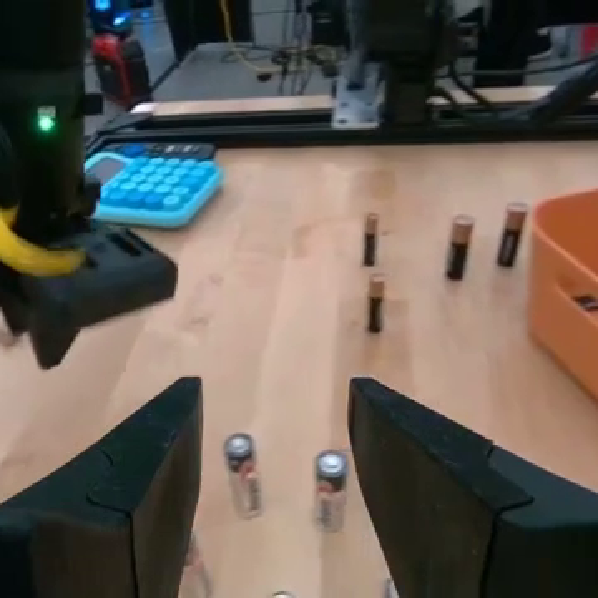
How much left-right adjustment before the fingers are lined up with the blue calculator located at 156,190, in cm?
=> Left by 8.9cm
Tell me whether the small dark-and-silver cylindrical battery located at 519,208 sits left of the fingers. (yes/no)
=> No
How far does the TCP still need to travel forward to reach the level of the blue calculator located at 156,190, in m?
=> 0.428m
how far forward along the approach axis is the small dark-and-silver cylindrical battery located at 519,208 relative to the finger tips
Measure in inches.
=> 11.6in
